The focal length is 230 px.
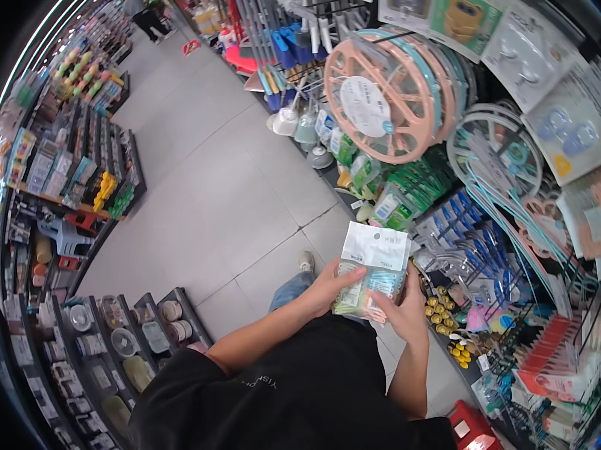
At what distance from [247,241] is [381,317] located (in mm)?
1485

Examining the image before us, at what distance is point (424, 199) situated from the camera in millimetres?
673

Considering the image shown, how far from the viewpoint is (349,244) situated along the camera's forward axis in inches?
14.39

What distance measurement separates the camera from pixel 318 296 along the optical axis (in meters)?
0.361

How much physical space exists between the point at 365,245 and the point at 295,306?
154 mm

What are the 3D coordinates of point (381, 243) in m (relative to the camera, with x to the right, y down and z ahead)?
(0.128, 0.029, 0.351)

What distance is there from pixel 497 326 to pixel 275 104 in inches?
65.56

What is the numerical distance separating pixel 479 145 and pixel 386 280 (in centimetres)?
25.7

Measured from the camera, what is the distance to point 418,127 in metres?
0.391

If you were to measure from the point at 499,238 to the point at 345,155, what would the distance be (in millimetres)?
705

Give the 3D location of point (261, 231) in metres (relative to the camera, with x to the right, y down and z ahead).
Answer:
(-0.288, 0.047, 1.704)

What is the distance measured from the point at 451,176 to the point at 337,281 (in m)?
0.685

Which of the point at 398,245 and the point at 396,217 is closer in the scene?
the point at 398,245

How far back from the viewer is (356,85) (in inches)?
18.20

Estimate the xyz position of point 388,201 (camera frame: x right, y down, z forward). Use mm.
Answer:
(320, -86, 792)

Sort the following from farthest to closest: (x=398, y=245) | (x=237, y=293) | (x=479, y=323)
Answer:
(x=237, y=293)
(x=479, y=323)
(x=398, y=245)

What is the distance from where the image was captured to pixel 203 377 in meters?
0.238

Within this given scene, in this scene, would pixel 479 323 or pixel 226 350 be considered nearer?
pixel 226 350

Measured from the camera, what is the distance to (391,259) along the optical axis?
1.096ft

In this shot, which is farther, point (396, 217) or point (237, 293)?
point (237, 293)

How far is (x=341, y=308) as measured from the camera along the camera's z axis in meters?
0.379

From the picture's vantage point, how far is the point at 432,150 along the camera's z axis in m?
0.750

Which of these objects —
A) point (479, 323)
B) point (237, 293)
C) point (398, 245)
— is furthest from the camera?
point (237, 293)
